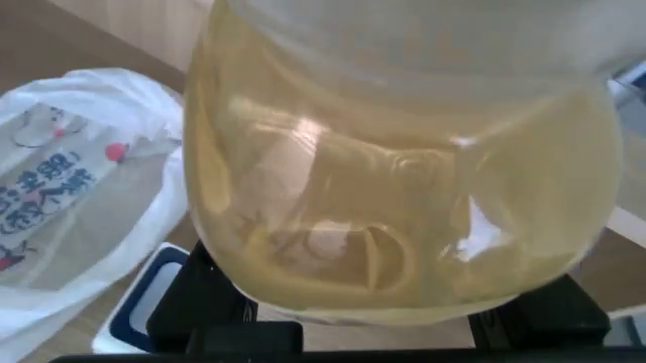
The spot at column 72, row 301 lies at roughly 0.285m from the camera.
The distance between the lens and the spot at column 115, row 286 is 0.313m.
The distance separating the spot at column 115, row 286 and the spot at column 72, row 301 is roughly 0.035m.
